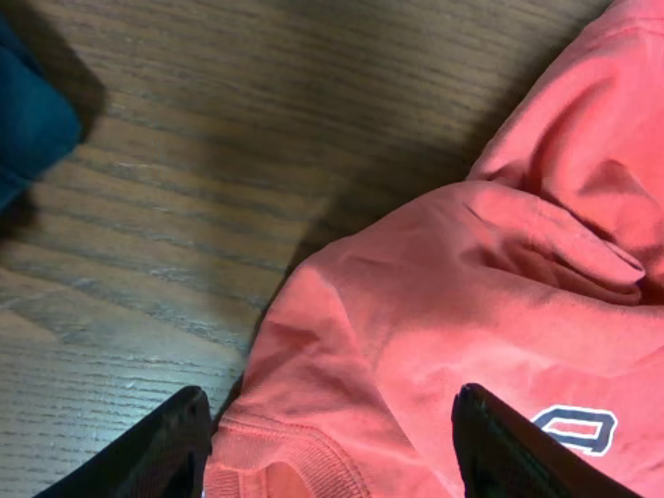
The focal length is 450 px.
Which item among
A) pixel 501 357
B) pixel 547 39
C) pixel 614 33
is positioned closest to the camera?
pixel 501 357

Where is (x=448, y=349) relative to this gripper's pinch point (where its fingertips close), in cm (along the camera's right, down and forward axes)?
(3.9, -0.1, 5.2)

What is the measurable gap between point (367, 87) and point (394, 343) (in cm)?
10.3

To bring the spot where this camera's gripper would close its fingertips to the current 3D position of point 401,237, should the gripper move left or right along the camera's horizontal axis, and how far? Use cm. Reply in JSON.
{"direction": "right", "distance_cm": 2.5}

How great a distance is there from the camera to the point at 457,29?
0.190m

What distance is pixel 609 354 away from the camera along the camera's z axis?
0.148m

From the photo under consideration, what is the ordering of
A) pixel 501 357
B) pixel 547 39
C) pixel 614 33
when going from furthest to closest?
pixel 547 39, pixel 614 33, pixel 501 357

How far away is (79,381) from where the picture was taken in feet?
0.538

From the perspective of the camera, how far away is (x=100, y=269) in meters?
0.165

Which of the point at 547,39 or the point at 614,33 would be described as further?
the point at 547,39

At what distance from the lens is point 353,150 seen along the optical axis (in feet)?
0.599

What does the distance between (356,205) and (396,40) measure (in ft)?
0.231

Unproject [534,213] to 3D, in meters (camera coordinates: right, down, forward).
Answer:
(0.072, -0.013, 0.160)

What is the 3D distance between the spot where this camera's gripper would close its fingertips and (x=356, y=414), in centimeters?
7.6

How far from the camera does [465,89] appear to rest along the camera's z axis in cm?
19.2

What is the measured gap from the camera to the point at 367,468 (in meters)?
0.172

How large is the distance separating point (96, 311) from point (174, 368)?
36 mm

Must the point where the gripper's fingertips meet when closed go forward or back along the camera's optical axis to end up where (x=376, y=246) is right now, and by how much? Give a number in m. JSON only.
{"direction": "forward", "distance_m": 0.062}

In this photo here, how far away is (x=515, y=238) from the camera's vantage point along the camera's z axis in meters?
0.160

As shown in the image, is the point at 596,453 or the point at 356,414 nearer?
the point at 356,414

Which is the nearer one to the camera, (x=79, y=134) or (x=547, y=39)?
(x=79, y=134)

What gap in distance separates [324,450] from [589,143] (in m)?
0.157

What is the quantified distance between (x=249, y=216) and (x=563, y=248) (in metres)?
0.116

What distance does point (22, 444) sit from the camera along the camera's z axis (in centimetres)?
16.1

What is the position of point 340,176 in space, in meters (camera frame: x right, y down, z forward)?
(0.004, -0.029, 0.182)

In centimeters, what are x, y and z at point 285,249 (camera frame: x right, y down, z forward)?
(-1.8, 0.0, 17.8)
